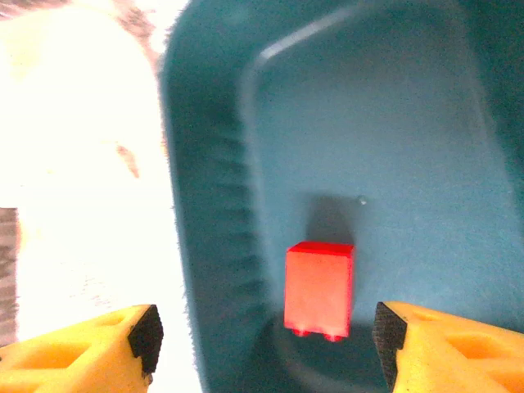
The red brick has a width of 34 mm.
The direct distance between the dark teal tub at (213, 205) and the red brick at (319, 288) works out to 77 mm.
